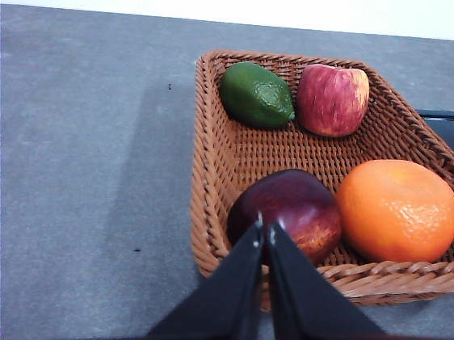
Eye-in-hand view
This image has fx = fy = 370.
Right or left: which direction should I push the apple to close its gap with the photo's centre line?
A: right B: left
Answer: B
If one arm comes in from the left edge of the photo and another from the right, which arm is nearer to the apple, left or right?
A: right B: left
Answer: A
